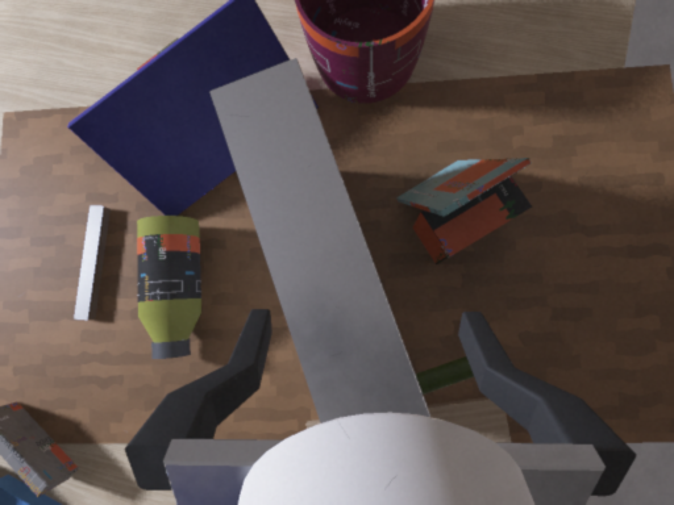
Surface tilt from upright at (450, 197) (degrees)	23 degrees
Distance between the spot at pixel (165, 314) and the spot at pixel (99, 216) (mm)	129mm
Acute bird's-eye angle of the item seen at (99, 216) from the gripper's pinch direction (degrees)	87 degrees
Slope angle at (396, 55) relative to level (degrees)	89 degrees
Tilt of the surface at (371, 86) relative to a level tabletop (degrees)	86 degrees
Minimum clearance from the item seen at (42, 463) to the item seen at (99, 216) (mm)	94mm
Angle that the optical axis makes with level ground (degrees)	82 degrees
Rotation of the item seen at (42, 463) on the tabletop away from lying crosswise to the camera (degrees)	41 degrees
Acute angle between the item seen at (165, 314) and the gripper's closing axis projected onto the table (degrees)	85 degrees
